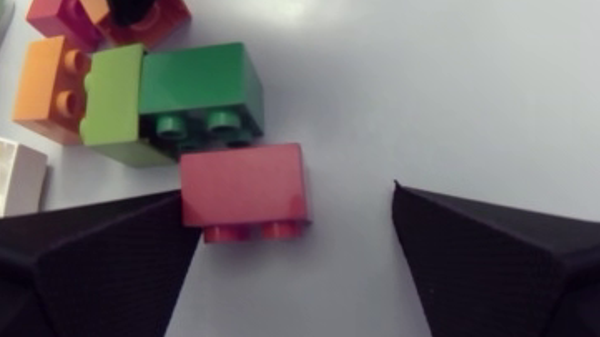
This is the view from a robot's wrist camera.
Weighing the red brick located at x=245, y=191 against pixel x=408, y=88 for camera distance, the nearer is the red brick located at x=245, y=191.
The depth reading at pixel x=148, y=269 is 7.3 cm.
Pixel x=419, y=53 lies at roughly 12.8 cm from the camera.
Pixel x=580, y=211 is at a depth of 11.2 cm.
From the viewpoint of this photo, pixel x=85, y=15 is 12.3 cm away.
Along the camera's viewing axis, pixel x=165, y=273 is 8.2 cm out.
